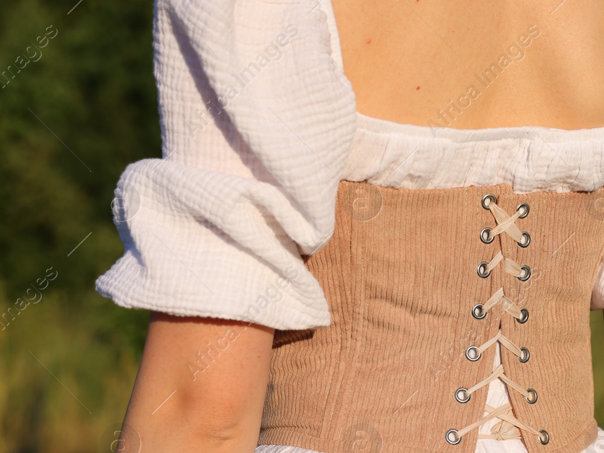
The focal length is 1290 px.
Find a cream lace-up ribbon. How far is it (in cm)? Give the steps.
Position in the image: (520, 352)
Opposite edges: (496, 437), (505, 211)
Size in the image = √((505 − 496)² + (437 − 211)²) = 226 px
Real size ≈ 17.5 cm
Distance = focal length × real size ÷ size in the image = 1290 × 17.5 ÷ 226 = 99.9 cm
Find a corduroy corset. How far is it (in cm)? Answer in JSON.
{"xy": [447, 326], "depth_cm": 97.3}
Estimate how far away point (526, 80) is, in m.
0.949
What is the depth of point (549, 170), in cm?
96.7
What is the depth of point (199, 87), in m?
0.871
